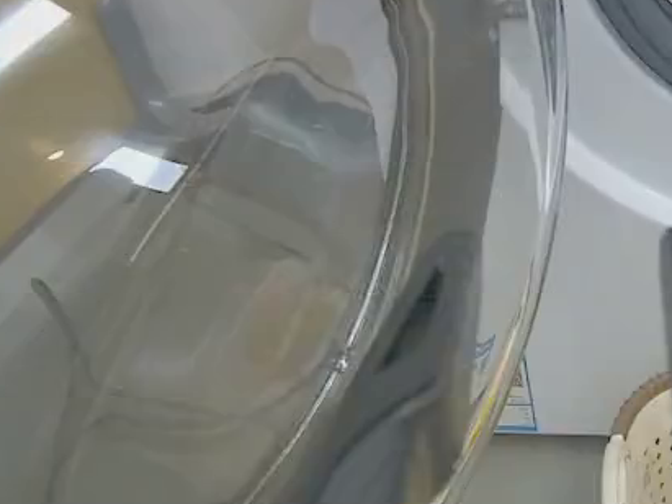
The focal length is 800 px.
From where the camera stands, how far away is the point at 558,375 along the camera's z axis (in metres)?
0.616

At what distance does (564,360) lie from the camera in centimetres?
60.3

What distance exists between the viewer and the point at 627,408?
0.513 metres

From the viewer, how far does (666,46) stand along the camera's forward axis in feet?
1.408

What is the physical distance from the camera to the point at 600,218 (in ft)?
1.649
